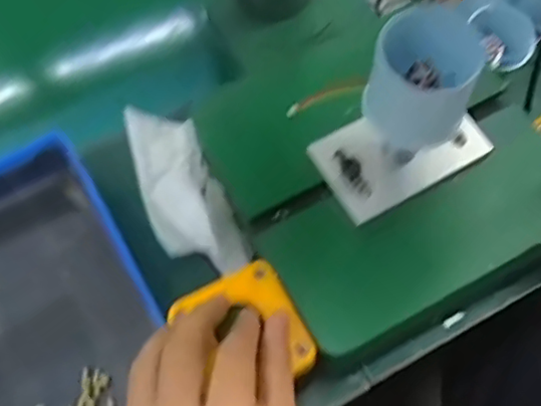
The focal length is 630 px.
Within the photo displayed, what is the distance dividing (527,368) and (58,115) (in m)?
0.502

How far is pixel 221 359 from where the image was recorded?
31.2 centimetres

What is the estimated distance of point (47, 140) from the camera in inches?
16.66

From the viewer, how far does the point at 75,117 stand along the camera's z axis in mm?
520

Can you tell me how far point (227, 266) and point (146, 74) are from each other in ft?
0.698

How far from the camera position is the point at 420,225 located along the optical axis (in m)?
0.375

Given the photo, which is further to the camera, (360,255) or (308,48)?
(308,48)

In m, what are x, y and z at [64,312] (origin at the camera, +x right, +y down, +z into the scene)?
(-0.137, 0.073, 0.426)

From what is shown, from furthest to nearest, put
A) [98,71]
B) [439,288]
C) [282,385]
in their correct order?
1. [98,71]
2. [439,288]
3. [282,385]

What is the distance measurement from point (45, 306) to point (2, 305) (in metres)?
0.029

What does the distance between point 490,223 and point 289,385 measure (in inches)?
6.03

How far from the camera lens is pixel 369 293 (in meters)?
0.377

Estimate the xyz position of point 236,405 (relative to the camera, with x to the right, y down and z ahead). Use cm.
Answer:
(-1.6, 9.2, 28.8)

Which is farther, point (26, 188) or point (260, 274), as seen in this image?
point (26, 188)

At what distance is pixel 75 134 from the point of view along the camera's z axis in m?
0.511

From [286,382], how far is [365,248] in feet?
0.325

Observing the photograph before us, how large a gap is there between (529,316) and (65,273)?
46.9 centimetres

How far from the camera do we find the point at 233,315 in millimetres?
354

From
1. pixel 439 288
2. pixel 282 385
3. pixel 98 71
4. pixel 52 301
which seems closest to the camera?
pixel 282 385

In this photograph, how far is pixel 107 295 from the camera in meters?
0.427

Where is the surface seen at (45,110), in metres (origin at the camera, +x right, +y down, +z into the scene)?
(-0.186, -0.077, 0.528)

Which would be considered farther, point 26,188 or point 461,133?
point 26,188

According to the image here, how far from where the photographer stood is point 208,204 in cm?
41.8
